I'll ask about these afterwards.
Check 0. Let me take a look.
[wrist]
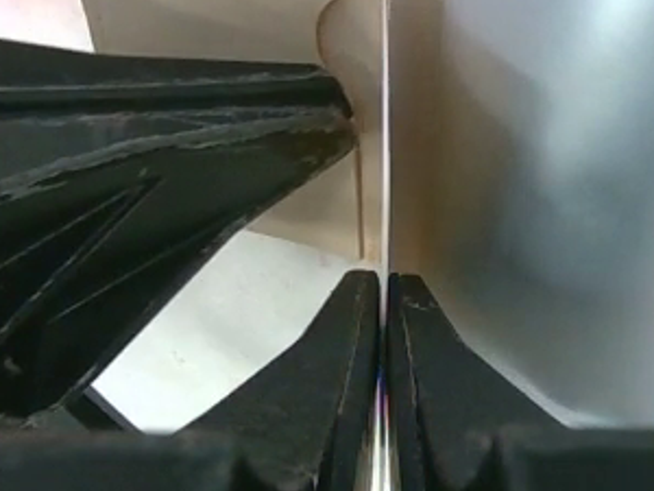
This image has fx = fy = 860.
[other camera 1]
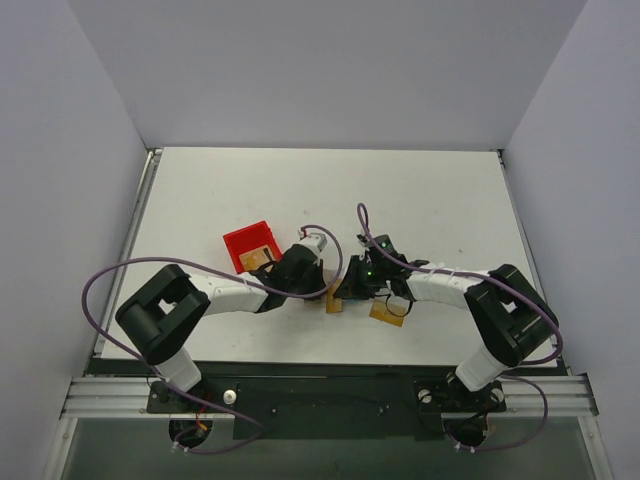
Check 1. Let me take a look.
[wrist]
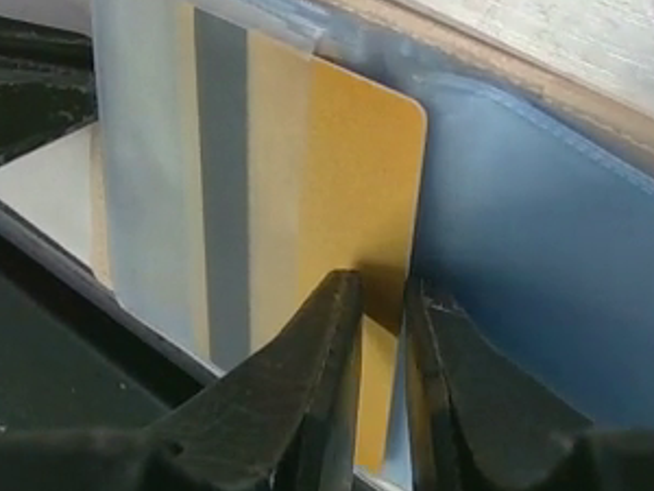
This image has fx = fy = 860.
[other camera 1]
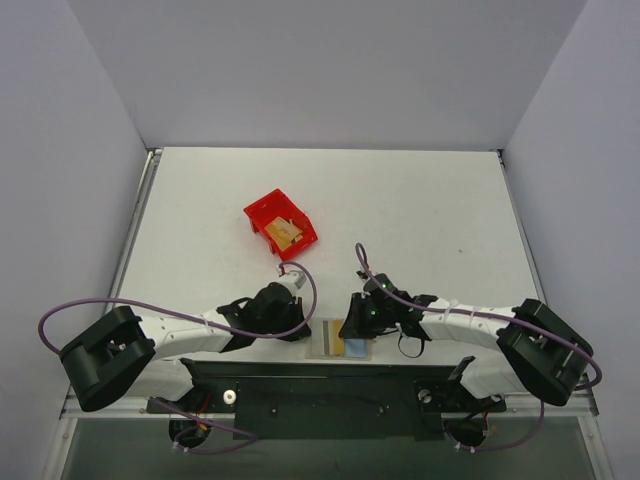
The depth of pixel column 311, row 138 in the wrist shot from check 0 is 15.2 cm.
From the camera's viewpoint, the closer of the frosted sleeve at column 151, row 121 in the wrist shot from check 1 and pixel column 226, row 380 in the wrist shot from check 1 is pixel column 226, row 380 in the wrist shot from check 1.
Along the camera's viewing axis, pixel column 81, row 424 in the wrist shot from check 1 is 29.5 cm out.
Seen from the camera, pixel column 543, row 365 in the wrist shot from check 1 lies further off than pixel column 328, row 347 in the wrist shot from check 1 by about 3.6 cm.
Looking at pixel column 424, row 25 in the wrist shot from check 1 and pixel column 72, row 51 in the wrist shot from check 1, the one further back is pixel column 72, row 51 in the wrist shot from check 1.
